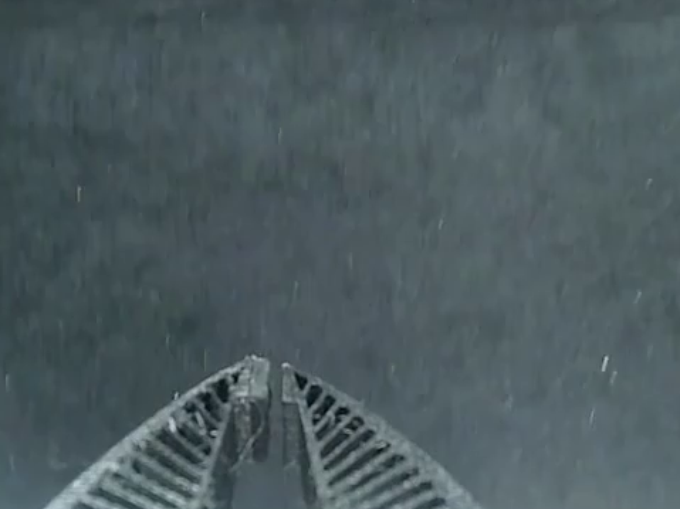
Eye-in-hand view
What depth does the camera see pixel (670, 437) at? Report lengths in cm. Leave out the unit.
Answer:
16.9
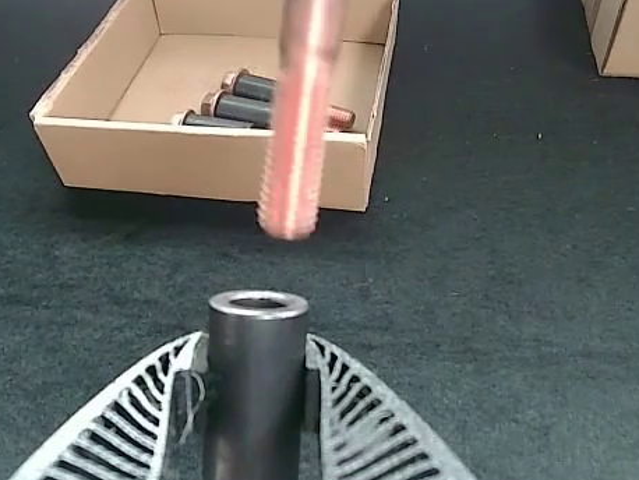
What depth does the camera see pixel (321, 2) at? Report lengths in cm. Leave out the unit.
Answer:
10.6
